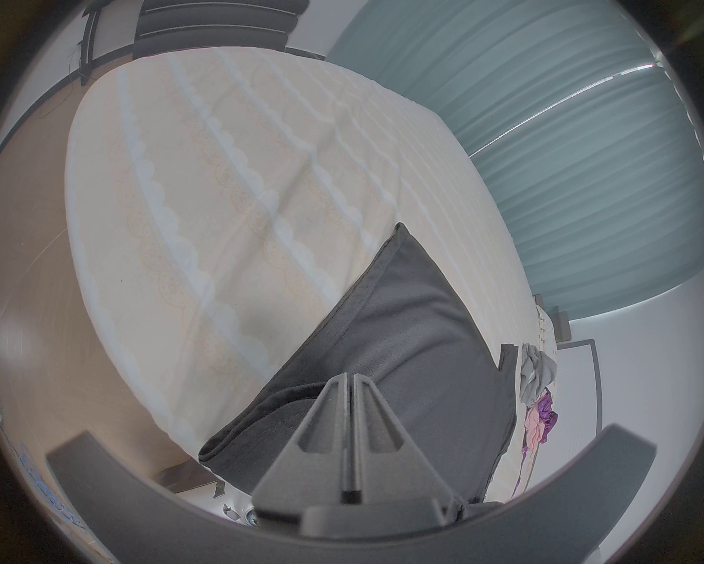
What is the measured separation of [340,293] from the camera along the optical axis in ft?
0.55

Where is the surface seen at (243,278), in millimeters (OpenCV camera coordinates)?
(-76, -2, 124)

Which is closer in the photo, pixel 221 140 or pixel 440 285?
pixel 221 140

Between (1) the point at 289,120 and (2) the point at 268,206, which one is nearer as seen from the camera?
(2) the point at 268,206

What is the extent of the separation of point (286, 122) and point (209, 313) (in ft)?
0.75

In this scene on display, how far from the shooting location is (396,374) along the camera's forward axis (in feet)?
0.57

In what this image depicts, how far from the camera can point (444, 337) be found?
23.6 cm

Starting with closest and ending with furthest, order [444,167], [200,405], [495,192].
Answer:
[200,405]
[444,167]
[495,192]

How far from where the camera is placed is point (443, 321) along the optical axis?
242 mm

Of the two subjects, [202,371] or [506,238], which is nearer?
[202,371]

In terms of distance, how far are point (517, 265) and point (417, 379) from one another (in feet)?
3.47

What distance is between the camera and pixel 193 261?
106 millimetres

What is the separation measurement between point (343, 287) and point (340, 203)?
92 millimetres

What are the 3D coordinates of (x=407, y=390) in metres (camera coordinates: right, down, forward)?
(0.058, 0.113, 0.178)

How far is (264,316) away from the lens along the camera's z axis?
5.03 inches

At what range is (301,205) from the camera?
0.545 feet

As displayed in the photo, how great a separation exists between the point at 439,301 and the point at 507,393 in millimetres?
386

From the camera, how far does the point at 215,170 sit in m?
0.12

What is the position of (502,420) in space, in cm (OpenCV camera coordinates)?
(36.1, 32.9, 31.5)

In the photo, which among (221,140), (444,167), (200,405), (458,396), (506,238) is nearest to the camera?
(200,405)

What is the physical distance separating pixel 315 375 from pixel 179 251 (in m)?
0.13

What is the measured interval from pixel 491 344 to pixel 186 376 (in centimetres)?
48.7

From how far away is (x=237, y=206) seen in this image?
0.429 ft
